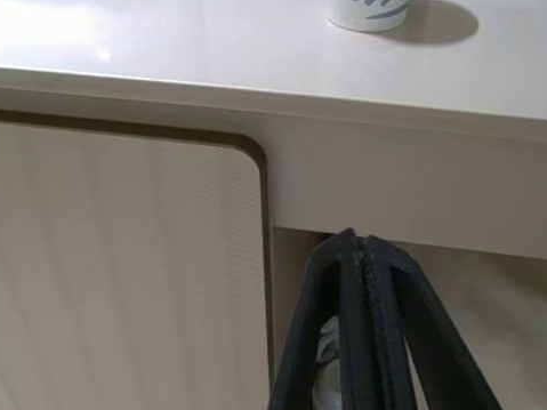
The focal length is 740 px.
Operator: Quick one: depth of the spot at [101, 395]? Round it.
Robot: Roughly 65 centimeters.
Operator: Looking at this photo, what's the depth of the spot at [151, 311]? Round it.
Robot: Roughly 56 centimeters.
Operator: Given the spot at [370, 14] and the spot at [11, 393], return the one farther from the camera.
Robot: The spot at [11, 393].
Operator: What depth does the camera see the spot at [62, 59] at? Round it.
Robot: Roughly 47 centimeters.
